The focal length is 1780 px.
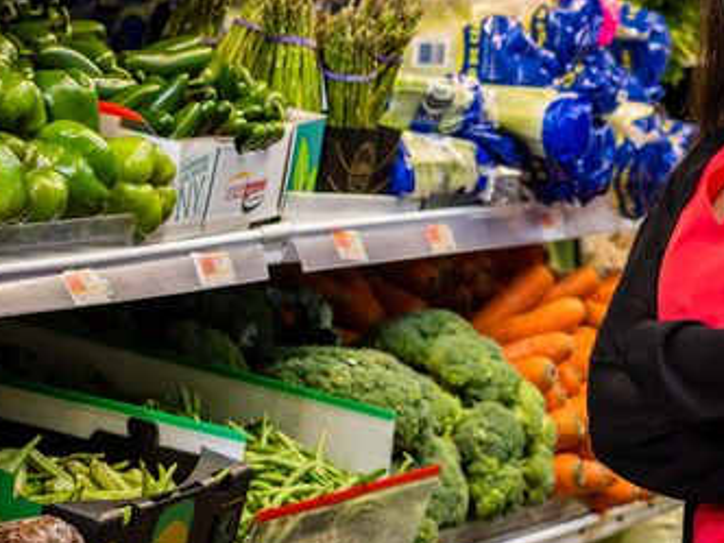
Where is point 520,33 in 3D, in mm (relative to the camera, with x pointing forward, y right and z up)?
(3338, 298, 449)

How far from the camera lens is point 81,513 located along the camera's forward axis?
2301mm

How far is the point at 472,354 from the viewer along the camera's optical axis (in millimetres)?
3206

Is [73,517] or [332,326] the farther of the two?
[332,326]

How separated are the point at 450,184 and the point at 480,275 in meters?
0.53

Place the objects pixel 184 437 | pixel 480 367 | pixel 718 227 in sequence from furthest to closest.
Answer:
pixel 480 367, pixel 184 437, pixel 718 227

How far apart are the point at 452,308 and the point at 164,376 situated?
2.72 ft

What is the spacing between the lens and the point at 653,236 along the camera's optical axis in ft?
7.86

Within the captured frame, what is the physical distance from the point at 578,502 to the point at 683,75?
4.72 ft

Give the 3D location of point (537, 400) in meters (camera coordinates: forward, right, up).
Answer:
(3.26, 0.32, -0.24)

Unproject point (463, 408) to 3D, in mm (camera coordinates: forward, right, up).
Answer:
(3162, 180, -244)

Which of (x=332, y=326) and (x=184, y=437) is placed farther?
(x=332, y=326)

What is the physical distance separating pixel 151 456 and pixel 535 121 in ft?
3.44

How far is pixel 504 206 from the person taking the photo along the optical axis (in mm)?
3250

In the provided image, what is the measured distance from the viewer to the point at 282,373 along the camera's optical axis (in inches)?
120

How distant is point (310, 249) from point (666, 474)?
832 mm

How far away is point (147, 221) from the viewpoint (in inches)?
100

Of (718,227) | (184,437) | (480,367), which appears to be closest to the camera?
(718,227)

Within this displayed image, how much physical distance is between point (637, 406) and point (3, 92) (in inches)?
38.7

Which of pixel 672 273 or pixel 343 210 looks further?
pixel 343 210

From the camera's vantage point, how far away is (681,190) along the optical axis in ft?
7.90

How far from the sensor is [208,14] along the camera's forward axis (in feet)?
10.0

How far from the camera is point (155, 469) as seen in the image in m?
2.58
